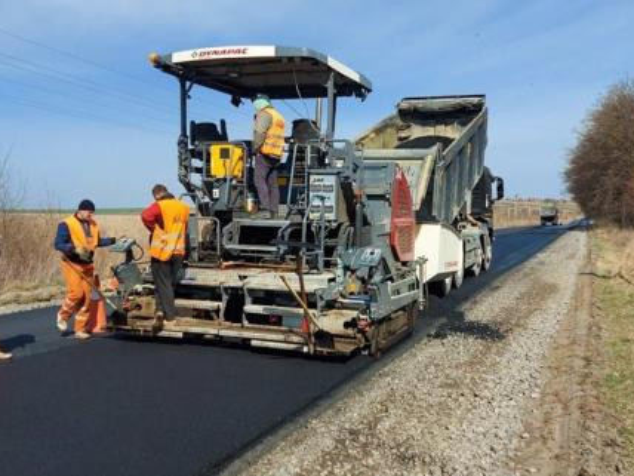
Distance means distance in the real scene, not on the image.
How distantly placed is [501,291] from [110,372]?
272 inches

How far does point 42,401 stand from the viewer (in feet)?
15.2

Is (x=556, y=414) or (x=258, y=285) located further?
(x=258, y=285)

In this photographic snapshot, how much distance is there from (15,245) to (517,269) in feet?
33.0

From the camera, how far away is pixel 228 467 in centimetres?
356

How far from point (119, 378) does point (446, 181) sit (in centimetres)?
609

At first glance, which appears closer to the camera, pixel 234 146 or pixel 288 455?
pixel 288 455

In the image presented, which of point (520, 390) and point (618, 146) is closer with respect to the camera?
point (520, 390)

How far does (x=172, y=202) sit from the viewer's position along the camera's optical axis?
6.34m

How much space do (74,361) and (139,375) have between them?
84cm

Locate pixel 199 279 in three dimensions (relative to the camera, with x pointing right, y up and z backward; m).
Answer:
(-1.10, -0.39, -6.33)

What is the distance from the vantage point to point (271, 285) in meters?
5.91

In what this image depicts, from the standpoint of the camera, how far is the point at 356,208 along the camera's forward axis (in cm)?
666

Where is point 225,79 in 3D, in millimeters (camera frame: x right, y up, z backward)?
(-982, 1711, -7315)

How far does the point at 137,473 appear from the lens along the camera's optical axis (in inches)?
137

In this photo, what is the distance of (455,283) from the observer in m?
10.6

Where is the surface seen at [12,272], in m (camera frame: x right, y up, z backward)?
(-5.49, -0.61, -12.34)

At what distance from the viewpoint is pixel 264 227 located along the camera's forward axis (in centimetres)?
680

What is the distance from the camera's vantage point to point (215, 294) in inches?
257

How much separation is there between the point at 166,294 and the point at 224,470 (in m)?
2.98

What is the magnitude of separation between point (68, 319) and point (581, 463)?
221 inches

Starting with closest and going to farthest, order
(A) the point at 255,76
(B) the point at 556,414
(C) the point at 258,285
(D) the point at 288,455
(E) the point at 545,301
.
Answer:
(D) the point at 288,455, (B) the point at 556,414, (C) the point at 258,285, (A) the point at 255,76, (E) the point at 545,301

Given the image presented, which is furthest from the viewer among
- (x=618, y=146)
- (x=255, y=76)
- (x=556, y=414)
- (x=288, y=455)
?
(x=618, y=146)
